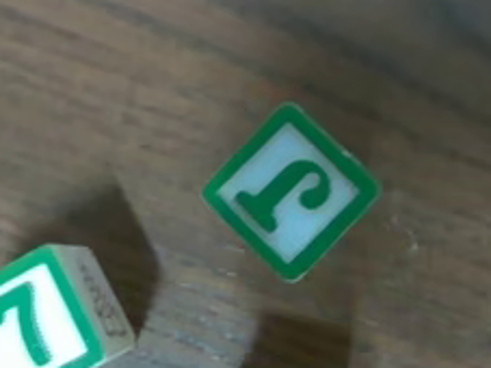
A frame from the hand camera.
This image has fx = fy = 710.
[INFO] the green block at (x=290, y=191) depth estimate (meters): 0.157
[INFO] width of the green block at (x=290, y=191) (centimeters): 2.9
